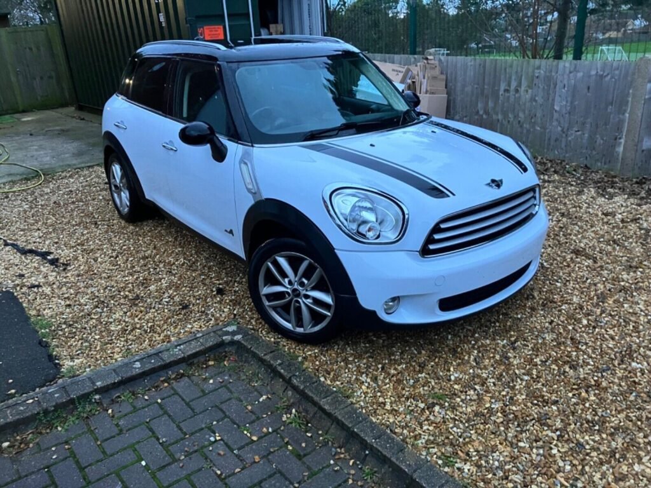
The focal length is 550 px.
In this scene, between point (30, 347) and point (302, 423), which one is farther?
point (30, 347)

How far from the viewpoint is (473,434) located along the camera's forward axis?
9.18 feet

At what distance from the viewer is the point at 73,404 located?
3.13 meters

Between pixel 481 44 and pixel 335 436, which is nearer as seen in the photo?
pixel 335 436

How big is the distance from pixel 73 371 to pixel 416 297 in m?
2.15

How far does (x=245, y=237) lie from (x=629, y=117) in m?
4.98

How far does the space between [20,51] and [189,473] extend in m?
14.0

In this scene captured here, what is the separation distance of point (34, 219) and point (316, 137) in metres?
4.16

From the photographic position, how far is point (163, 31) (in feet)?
30.1

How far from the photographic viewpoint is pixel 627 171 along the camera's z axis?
21.3ft

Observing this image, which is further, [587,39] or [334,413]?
[587,39]

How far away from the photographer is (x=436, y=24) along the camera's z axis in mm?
8594

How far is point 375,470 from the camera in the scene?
266cm

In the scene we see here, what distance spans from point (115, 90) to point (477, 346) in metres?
10.2

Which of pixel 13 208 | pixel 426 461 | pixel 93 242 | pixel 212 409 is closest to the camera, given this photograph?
pixel 426 461

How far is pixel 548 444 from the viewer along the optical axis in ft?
8.90

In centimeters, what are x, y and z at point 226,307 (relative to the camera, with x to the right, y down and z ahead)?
(-73, 47, 408)

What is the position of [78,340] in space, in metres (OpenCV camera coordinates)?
(-1.68, 0.65, 3.76)

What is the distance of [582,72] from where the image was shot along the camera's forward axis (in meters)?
6.68

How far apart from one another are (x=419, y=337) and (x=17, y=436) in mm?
2373

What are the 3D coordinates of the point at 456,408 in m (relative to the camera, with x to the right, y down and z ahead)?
(0.71, 0.88, 2.97)

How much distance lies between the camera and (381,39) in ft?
31.4

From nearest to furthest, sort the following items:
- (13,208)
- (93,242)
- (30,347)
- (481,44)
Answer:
(30,347), (93,242), (13,208), (481,44)
